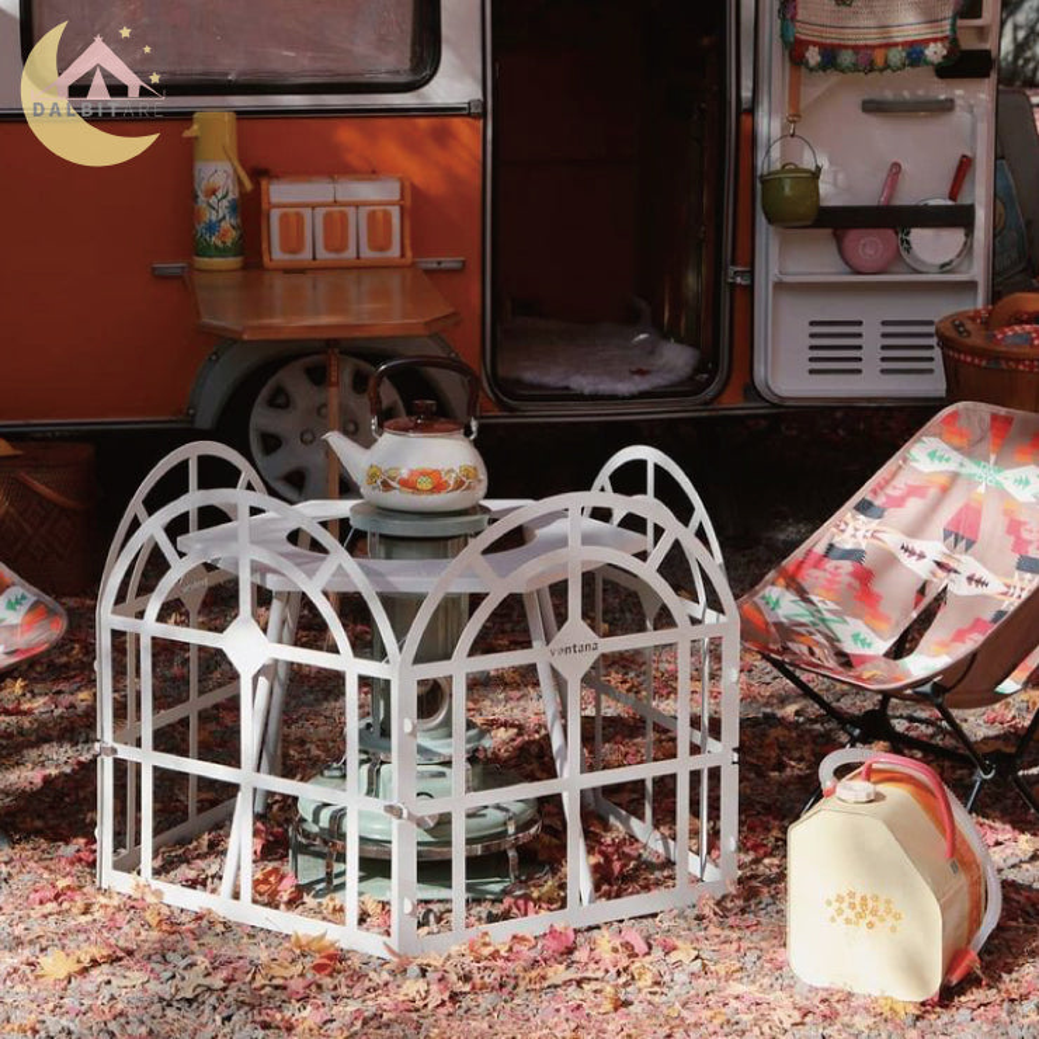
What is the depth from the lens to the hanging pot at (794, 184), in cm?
600.8
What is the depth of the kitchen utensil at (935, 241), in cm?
620.3
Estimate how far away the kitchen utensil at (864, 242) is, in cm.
620.3
